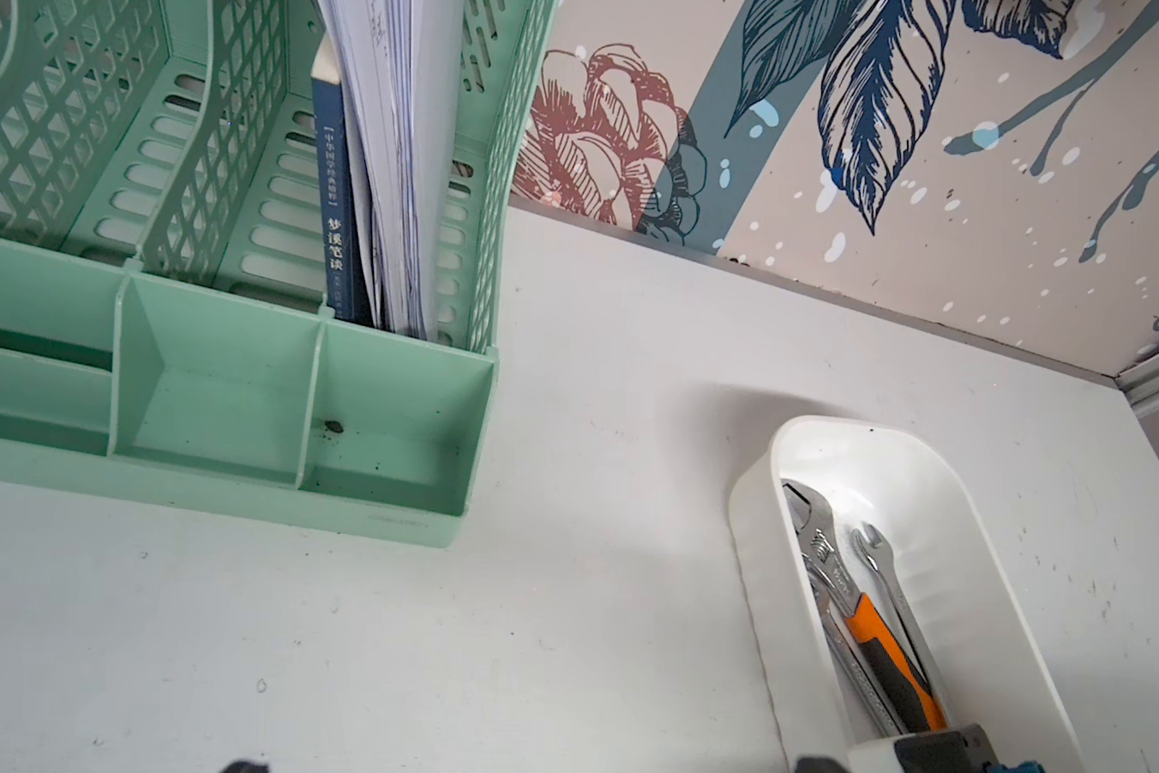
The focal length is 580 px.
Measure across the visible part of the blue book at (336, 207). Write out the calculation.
Physical size ~ 11.1 cm
Edge pixels: (317, 53), (351, 321)
Size in pixels = sqrt((351 - 317)**2 + (321 - 53)**2) = 270 px
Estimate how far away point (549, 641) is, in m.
0.328
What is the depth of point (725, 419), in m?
0.449
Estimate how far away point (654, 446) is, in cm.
41.4
